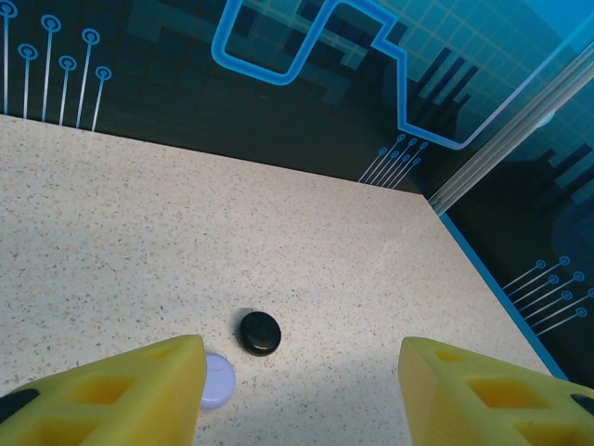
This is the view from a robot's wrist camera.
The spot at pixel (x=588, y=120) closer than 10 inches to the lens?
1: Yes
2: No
2
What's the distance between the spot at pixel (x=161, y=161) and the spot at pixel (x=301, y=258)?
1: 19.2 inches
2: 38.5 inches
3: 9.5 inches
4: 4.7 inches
3
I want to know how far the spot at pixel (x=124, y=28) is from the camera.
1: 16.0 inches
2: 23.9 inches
1
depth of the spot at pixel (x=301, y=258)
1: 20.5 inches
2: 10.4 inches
1
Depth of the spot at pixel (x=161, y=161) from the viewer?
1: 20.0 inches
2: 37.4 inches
1
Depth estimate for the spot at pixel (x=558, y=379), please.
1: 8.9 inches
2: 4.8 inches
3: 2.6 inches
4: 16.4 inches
3
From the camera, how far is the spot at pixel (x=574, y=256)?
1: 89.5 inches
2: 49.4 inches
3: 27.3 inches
3
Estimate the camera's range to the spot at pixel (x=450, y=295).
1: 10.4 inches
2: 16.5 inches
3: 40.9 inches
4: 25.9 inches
4
